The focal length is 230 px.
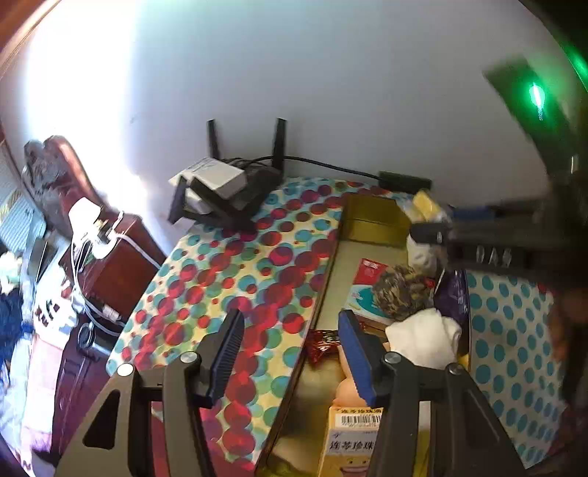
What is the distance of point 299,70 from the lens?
26.4 centimetres

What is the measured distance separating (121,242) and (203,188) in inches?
27.57

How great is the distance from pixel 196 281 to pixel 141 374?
23.1 centimetres

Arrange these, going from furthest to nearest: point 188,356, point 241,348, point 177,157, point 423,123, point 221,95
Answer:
point 177,157, point 221,95, point 423,123, point 241,348, point 188,356

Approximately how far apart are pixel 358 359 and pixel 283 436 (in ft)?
0.507

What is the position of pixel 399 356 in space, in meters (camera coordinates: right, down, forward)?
(0.043, 0.041, 0.075)

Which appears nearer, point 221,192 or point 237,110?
point 221,192

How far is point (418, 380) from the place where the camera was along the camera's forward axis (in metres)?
0.059

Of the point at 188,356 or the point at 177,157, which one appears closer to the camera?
the point at 188,356

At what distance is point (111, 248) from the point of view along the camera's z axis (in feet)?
2.110

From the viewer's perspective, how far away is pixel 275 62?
26.2 centimetres

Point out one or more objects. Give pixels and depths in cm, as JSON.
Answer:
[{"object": "dark wooden cabinet", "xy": [121, 252], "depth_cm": 68.6}, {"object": "gold tin", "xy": [371, 219], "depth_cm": 30.6}, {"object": "orange carton", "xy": [352, 436], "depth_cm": 10.5}, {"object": "red foil wrapper", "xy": [323, 345], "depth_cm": 18.5}, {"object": "mottled brown ball", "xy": [400, 289], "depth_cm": 17.0}]

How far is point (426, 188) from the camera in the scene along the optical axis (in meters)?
0.340

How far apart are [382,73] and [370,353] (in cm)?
35.0

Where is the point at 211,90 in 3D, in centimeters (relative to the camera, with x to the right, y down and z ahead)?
(-14.7, -30.5, 32.2)

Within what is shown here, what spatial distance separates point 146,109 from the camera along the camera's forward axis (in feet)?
1.244

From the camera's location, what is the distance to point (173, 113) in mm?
378

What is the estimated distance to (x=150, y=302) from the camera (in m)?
0.270
